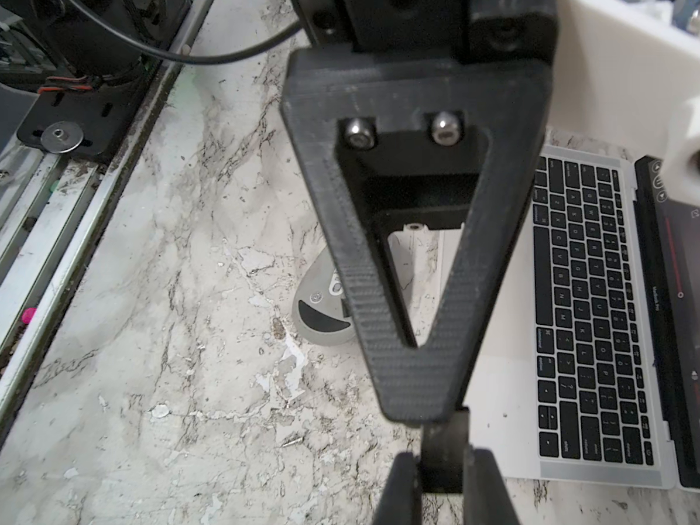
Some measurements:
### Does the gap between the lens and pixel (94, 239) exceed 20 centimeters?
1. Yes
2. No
1

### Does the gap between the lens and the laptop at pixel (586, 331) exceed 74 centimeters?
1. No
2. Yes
1

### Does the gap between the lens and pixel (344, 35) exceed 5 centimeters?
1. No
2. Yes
2

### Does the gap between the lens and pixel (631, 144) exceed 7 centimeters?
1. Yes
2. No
1

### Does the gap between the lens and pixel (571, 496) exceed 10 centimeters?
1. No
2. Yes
2

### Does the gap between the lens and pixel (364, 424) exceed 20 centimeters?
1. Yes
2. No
1

